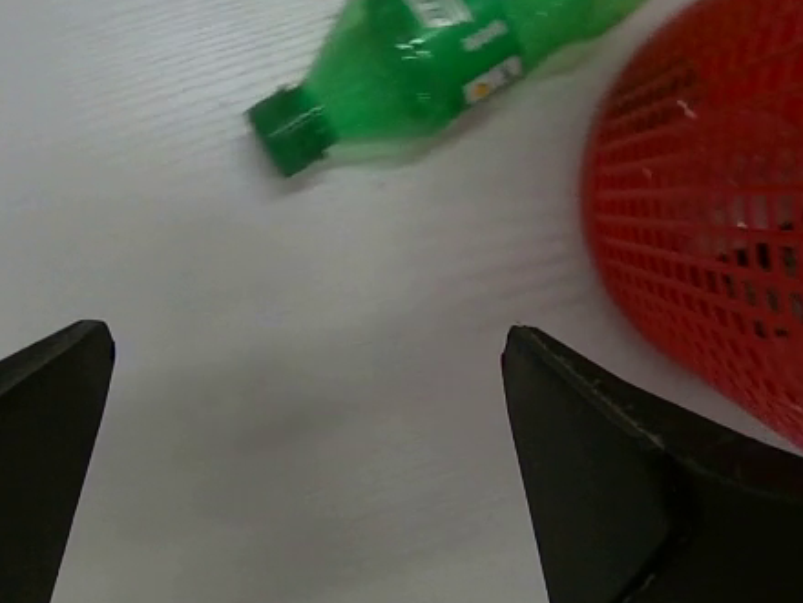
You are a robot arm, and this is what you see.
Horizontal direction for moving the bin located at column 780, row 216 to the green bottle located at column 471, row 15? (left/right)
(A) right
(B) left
B
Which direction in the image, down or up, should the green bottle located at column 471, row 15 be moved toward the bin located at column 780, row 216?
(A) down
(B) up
A
